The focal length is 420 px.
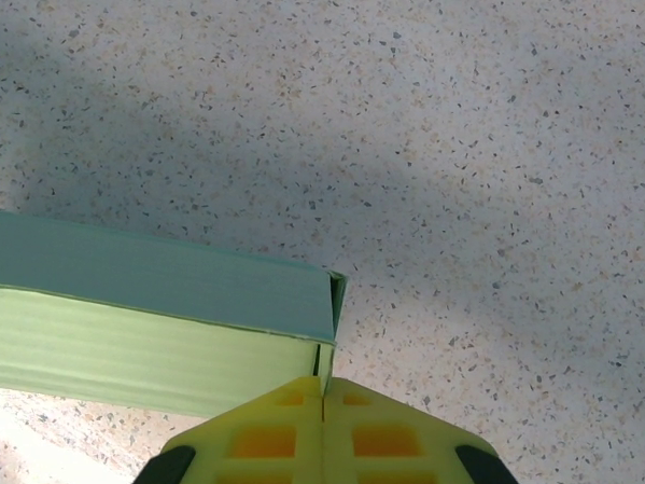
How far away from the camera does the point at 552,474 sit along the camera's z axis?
207 millimetres

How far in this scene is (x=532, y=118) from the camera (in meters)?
0.23

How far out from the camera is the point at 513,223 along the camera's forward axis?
0.22 metres

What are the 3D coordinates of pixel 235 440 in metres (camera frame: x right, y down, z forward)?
(-0.014, 0.033, 0.069)

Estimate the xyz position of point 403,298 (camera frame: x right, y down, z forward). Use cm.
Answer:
(4.1, 2.8, 21.3)

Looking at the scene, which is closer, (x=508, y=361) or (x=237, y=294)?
(x=237, y=294)

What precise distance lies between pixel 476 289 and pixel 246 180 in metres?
0.13

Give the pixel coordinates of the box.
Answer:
(149, 316)

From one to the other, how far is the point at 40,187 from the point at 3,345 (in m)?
0.13

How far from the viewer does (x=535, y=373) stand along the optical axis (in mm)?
213

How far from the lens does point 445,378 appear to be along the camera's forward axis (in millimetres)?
209

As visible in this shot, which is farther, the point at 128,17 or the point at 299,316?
the point at 128,17

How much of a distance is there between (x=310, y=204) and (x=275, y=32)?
96 millimetres

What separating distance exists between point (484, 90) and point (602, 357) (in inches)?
6.05

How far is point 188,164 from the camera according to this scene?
21.3 centimetres

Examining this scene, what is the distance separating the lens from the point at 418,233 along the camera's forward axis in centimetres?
21.8

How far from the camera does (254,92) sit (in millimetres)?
221

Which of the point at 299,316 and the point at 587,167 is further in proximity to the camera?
the point at 587,167
